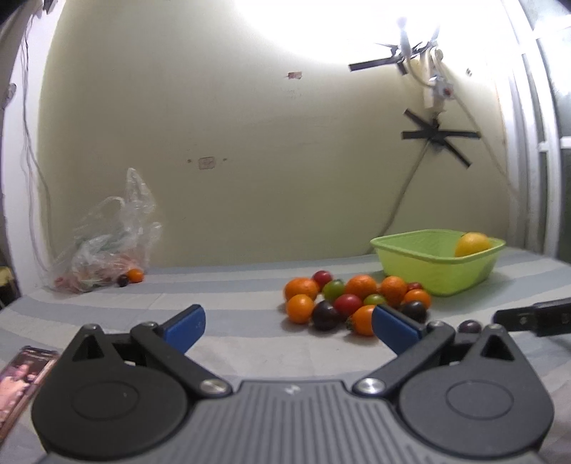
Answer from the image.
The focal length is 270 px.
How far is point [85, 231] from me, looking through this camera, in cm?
45.4 cm
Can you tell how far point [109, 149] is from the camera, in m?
0.508 m
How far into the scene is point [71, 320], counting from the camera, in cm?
28.9 cm
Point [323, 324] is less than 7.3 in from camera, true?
nope
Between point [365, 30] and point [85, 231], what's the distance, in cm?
77.1 cm
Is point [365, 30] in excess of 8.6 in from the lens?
yep
